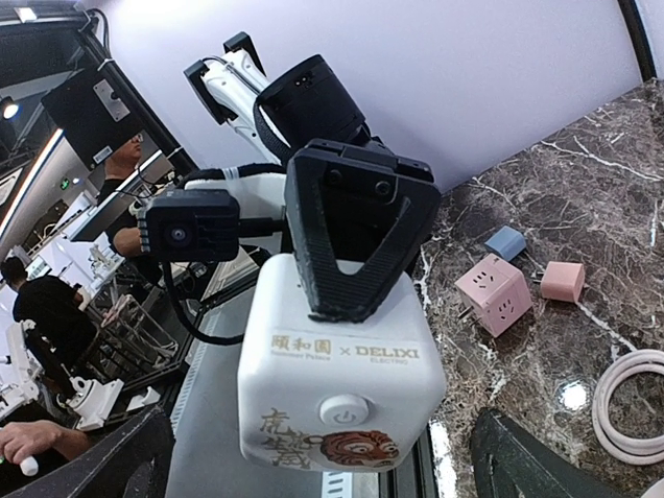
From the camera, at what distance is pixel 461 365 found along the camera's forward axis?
365 millimetres

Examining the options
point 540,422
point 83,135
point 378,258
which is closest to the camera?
point 378,258

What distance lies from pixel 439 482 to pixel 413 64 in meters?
0.641

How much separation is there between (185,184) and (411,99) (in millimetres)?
554

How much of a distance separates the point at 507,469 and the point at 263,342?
2.84 inches

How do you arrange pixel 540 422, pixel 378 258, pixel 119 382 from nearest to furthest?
pixel 378 258 → pixel 540 422 → pixel 119 382

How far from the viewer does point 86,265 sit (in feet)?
9.659

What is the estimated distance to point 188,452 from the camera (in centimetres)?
50.1

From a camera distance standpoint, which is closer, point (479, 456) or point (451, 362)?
point (479, 456)

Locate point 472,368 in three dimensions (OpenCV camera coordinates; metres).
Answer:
(0.153, 0.129, 0.354)

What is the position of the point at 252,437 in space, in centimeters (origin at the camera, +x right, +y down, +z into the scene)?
(-2.4, 5.6, 9.5)

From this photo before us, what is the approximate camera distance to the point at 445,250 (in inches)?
21.29

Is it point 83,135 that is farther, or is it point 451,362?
point 83,135

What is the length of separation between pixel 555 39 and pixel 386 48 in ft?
1.175

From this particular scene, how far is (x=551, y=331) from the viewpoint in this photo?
0.324m

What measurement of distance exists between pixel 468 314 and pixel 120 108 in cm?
86.2

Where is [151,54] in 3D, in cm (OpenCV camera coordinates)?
(-35.3, -38.5, 57.4)

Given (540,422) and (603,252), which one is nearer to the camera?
(540,422)

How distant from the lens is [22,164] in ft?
9.992

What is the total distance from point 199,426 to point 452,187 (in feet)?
2.195

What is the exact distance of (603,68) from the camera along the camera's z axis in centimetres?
55.2

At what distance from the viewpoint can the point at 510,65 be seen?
0.575 m

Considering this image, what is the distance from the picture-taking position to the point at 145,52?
0.571 m
